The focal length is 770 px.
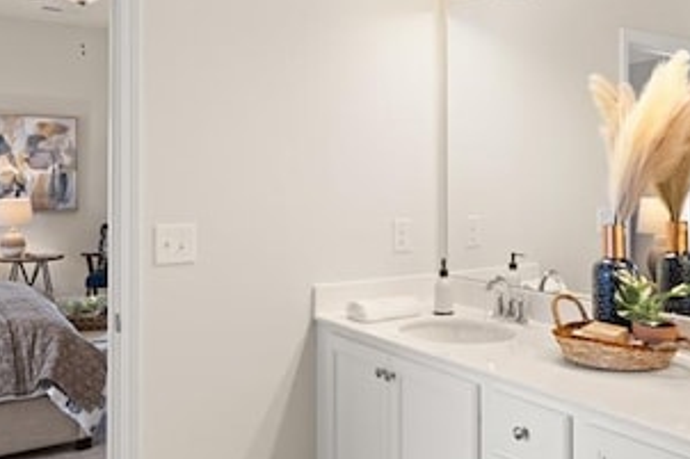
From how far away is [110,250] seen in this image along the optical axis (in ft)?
7.65

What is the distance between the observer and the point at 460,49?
2.77m

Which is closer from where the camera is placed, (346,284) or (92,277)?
(346,284)

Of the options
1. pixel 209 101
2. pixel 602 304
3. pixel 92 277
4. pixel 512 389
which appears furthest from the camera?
pixel 92 277

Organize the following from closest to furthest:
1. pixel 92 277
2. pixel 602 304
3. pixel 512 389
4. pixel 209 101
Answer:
pixel 512 389, pixel 602 304, pixel 209 101, pixel 92 277

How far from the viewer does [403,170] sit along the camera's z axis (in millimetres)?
2780

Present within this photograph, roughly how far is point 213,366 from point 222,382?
61 mm

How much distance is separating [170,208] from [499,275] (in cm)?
110

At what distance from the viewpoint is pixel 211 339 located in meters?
2.43

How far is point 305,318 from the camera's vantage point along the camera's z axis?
8.55 feet

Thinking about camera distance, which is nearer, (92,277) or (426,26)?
(426,26)

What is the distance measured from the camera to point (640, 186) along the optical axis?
1.96m

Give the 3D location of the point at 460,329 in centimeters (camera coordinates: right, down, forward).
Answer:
(38, 33, 249)

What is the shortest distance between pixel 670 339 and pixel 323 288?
1.20 metres

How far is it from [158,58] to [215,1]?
264mm

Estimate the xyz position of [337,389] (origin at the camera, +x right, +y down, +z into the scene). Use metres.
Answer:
(-0.02, 0.52, 2.50)

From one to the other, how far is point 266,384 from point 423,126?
1.08 metres

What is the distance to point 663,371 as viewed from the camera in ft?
5.73

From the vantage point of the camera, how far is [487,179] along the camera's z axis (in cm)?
267

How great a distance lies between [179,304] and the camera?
238 centimetres

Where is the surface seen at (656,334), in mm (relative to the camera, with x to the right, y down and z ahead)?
(765, 258, 1789)

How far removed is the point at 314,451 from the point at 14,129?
572cm

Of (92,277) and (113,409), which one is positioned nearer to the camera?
(113,409)
